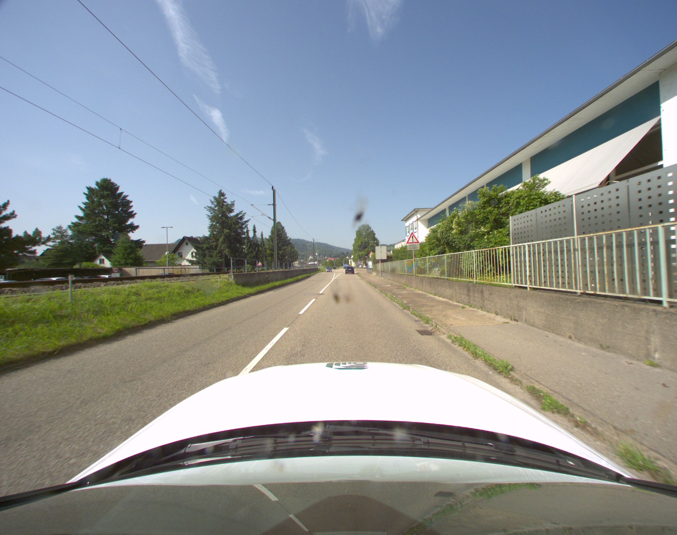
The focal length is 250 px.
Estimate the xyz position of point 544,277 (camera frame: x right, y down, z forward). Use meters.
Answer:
(4.54, 0.25, 5.70)

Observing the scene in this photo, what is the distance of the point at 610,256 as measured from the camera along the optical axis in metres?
3.98

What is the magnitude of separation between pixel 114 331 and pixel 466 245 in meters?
12.5

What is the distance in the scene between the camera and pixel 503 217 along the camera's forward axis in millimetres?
10312

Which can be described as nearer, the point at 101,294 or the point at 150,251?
the point at 101,294

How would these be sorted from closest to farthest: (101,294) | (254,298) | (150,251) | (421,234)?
(101,294) < (254,298) < (421,234) < (150,251)

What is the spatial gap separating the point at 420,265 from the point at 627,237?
10.9 meters

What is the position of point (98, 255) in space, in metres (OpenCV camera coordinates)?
(-56.51, -2.39, 58.49)

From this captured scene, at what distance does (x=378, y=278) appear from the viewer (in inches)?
1165

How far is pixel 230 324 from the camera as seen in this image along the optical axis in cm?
707

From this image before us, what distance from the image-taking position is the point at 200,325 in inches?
274

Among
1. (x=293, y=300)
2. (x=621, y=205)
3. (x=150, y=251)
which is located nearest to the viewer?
(x=621, y=205)

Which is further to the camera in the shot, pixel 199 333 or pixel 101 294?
pixel 101 294

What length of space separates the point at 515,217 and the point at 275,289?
1544 centimetres

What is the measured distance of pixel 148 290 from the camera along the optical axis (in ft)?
29.7

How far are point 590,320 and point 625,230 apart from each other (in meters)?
1.50

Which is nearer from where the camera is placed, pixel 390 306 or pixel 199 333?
pixel 199 333

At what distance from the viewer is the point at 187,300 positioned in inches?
378

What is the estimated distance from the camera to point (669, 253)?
348 cm

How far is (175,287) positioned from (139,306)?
9.75ft

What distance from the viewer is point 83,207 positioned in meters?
60.8

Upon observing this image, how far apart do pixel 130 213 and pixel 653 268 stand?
292 feet

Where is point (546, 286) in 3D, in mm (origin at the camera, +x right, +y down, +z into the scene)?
(4476, 446, 5587)
